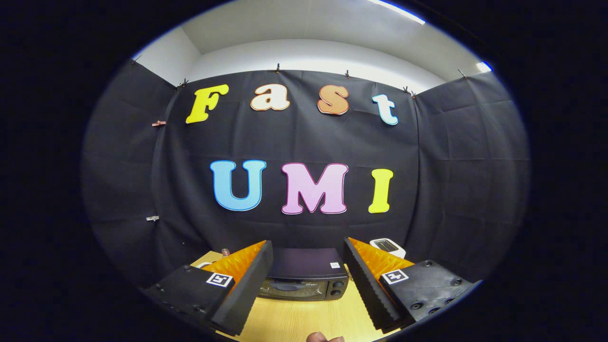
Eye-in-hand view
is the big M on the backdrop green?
No, it's pink
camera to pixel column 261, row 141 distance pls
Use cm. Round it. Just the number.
82
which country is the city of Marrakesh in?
Marrakesh is in Morocco.
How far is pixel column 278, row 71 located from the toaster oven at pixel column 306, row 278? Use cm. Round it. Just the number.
132
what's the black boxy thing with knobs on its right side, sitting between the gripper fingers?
A toaster oven
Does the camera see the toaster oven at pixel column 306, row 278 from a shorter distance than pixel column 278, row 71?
Yes.
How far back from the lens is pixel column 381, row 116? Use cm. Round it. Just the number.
92
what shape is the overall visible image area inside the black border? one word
Round
